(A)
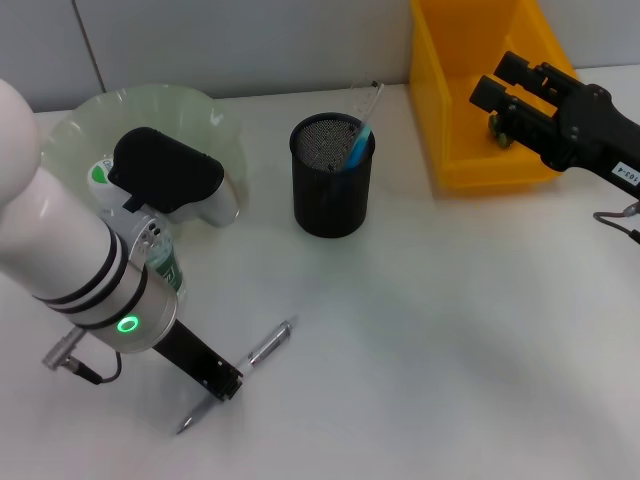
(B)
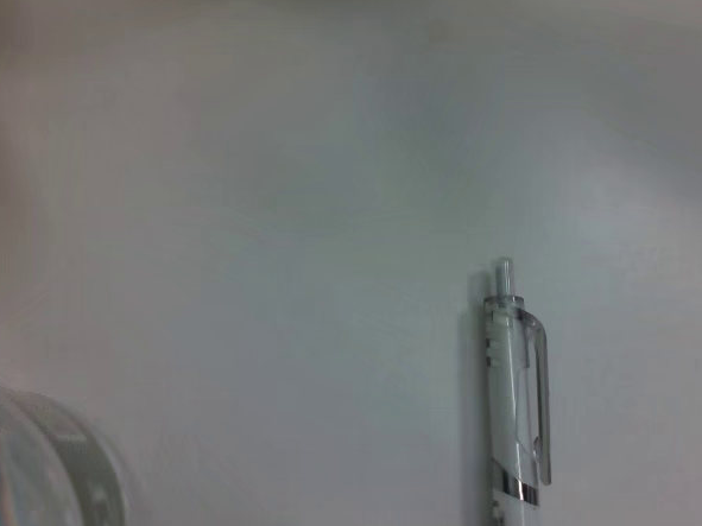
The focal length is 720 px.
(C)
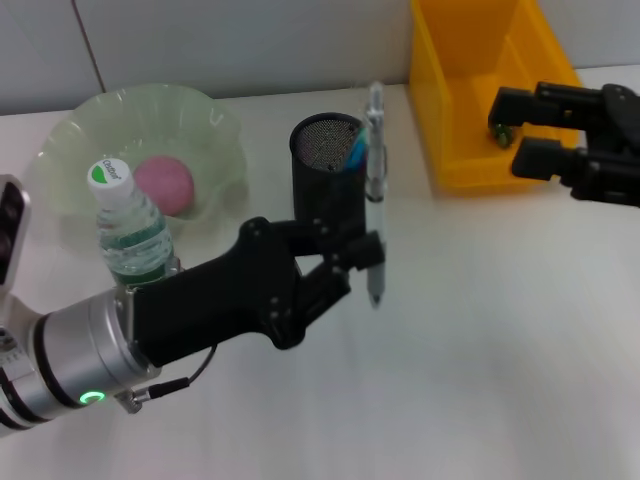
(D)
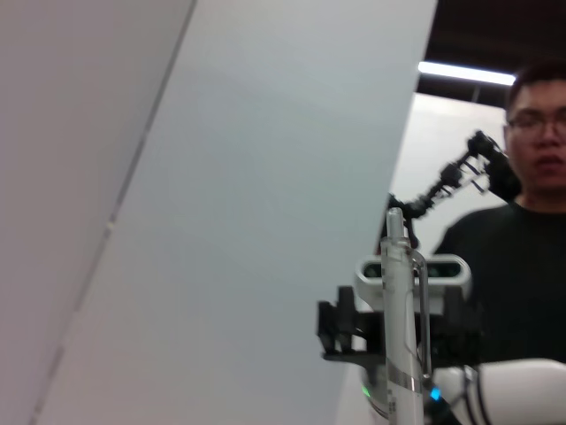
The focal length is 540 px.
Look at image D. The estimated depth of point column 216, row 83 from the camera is 86 centimeters.
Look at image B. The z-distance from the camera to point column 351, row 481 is 19 centimeters.
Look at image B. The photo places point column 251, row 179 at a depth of 20 centimeters.
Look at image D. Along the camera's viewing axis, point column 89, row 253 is 78 centimeters out.
